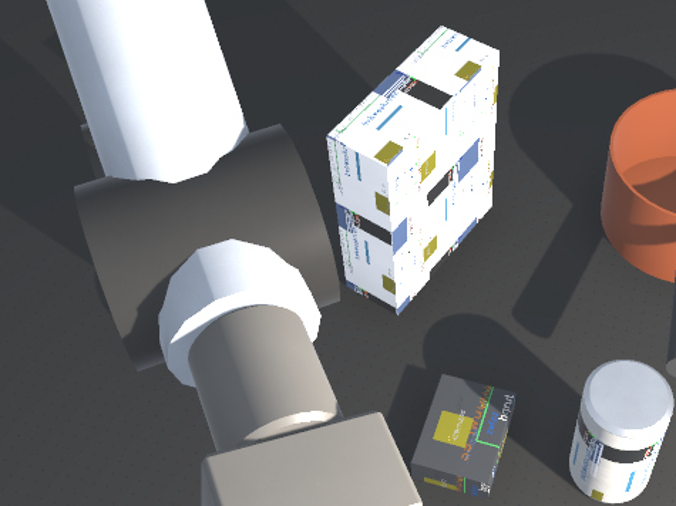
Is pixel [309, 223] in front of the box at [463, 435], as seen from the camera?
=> yes
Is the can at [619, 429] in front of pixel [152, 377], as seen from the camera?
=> yes
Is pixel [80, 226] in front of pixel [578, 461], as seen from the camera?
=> no
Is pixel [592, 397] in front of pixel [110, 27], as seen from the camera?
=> no
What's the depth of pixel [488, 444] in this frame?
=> approximately 82.2 centimeters
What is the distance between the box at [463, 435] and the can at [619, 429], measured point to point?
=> approximately 15.0 centimeters
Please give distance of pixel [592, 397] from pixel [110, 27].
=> approximately 42.6 centimeters
